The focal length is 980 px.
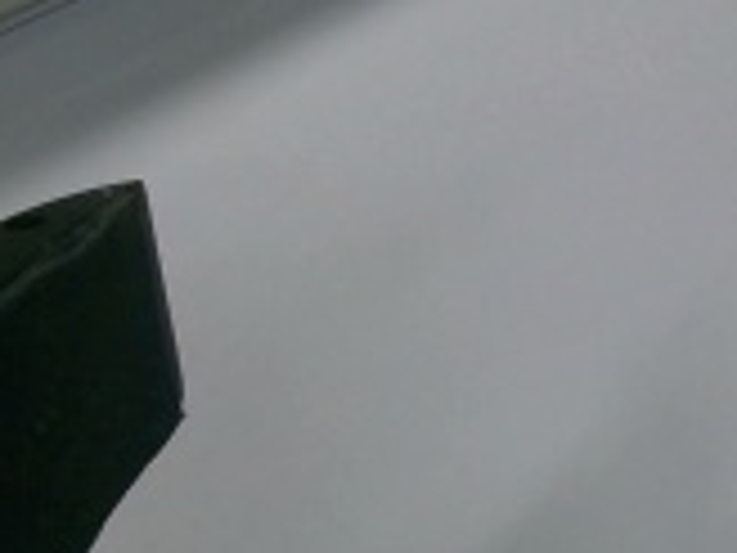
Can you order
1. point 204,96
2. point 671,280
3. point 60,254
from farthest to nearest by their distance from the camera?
point 204,96
point 671,280
point 60,254

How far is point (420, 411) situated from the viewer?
0.175 metres

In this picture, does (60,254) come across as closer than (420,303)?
Yes

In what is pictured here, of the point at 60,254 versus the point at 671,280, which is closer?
the point at 60,254

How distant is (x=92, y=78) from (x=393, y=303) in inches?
3.64

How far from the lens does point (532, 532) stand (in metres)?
0.159

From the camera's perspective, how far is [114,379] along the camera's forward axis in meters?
0.082

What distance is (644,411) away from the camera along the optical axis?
0.171m

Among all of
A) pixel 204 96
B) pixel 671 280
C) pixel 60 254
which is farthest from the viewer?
pixel 204 96

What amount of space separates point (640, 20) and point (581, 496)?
0.435 feet

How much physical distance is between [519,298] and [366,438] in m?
0.041

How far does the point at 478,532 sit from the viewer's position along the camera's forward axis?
0.160 metres

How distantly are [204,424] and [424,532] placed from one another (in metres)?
0.043

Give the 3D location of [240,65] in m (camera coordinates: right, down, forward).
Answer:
(-0.028, -0.049, 0.234)

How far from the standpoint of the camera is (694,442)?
167mm

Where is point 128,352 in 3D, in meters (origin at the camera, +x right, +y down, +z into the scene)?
(-0.018, 0.006, 0.083)

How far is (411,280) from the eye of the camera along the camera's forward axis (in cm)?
19.3

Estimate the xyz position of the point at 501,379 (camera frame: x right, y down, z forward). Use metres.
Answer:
(0.025, 0.019, 0.178)

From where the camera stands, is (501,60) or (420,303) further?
(501,60)

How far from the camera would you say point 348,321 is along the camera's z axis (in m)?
0.188

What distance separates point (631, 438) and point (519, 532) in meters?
0.027

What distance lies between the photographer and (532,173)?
0.684 ft

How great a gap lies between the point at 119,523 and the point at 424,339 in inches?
2.32
